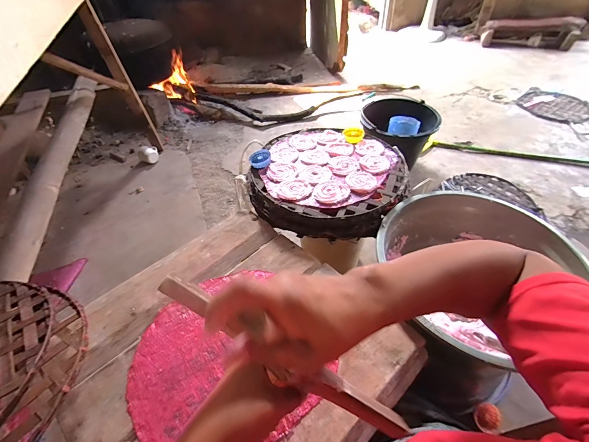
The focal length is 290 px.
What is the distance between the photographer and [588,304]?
0.797 feet

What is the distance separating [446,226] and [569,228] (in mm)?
724

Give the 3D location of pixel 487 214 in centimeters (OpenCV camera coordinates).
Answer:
(48.2, -1.7, 72.9)

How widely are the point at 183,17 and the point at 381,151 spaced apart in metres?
2.20

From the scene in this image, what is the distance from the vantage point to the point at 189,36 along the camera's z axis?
2.31m

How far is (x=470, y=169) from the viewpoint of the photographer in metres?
1.36

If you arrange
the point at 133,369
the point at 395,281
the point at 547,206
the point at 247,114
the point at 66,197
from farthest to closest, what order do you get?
the point at 247,114, the point at 66,197, the point at 547,206, the point at 133,369, the point at 395,281

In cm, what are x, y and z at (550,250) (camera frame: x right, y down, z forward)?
(56.8, 6.6, 64.8)

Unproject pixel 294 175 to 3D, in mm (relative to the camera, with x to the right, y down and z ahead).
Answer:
(0, -119, 761)

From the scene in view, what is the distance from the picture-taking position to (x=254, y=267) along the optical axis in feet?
2.14

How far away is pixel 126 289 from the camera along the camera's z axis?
0.62 m

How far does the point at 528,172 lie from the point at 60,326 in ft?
5.65

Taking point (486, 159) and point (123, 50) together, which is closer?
point (486, 159)

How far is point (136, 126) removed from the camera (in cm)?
150.5

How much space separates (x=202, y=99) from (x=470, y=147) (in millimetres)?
1586

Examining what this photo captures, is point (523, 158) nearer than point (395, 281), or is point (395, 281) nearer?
point (395, 281)

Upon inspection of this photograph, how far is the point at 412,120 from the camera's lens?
1271 mm

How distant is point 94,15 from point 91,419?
1330 mm

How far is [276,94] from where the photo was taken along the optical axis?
2018 mm

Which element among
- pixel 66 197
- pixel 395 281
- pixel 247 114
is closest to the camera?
pixel 395 281

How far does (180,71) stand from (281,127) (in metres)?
0.80

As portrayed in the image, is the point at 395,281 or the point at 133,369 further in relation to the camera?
the point at 133,369

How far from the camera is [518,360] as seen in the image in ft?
0.90
